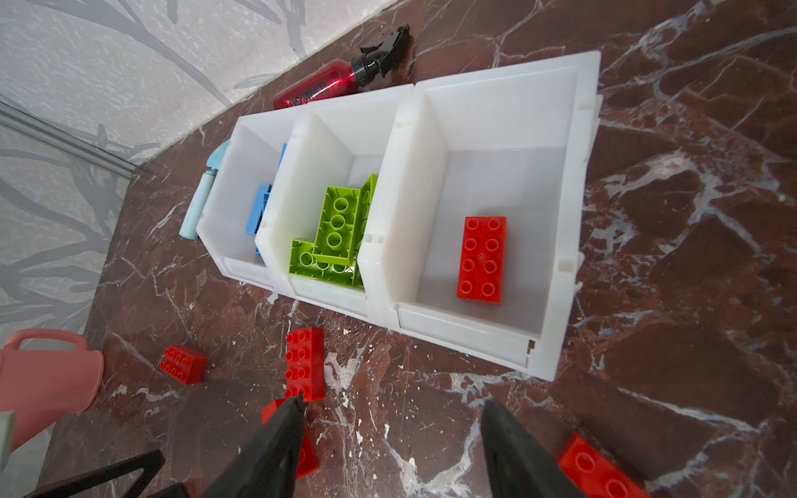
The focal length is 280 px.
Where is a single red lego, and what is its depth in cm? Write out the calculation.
Location: (482, 258)
Endpoints: (478, 300), (487, 216)
Size in the image = √((487 - 478)² + (300 - 216)²) = 84 px
Actual size ≈ 6.3 cm
Depth = focal length × actual size / size in the image = 280 × 6.3 / 84 = 21.0 cm
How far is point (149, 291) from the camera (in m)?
0.49
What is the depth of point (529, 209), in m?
0.23
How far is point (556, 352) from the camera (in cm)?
15.7
